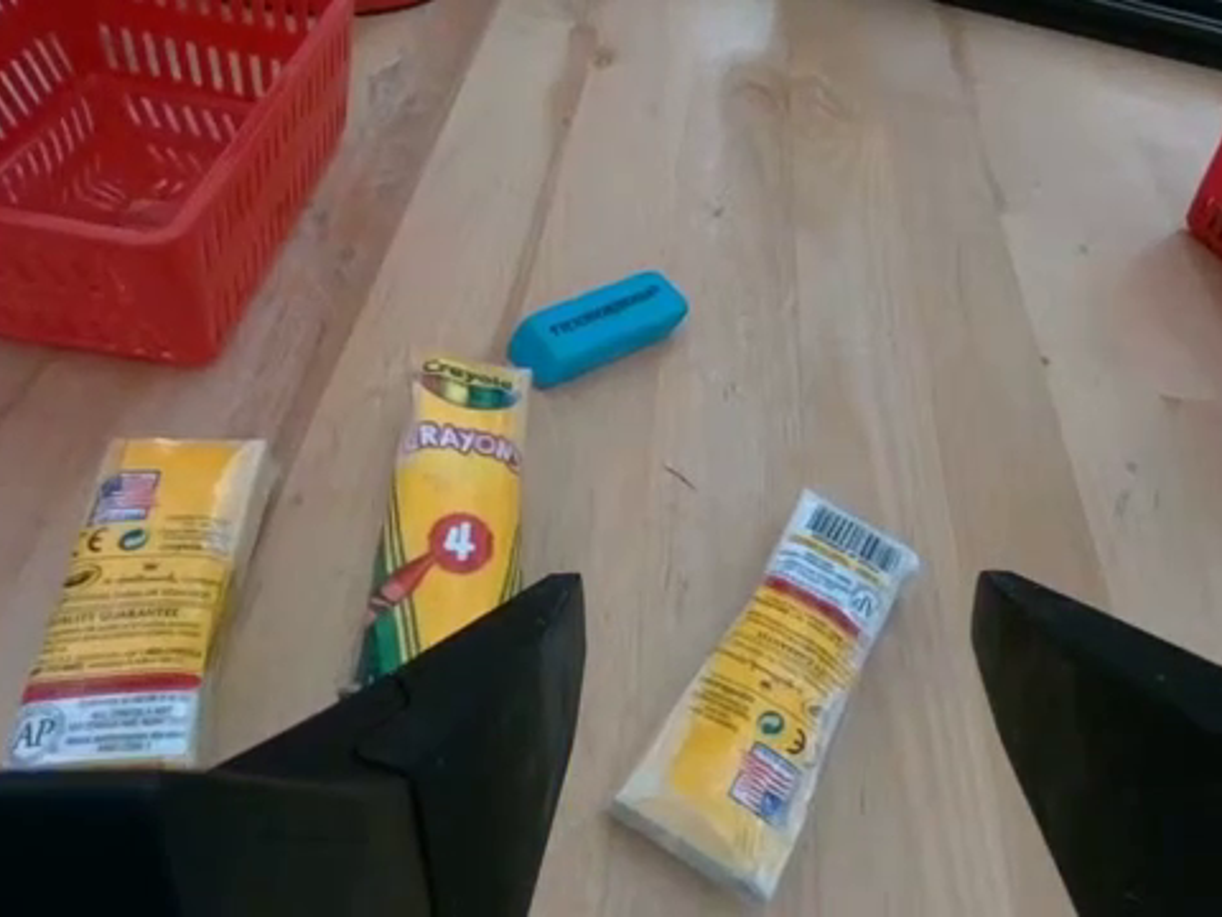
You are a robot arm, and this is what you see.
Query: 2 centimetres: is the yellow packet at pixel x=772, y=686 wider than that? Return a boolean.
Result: true
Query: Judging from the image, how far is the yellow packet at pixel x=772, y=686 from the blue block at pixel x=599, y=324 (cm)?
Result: 12.6 centimetres
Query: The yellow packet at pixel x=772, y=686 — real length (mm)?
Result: 93 millimetres
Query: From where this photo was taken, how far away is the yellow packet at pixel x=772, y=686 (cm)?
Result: 18.5 centimetres
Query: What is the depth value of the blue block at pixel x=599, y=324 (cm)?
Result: 25.5 centimetres
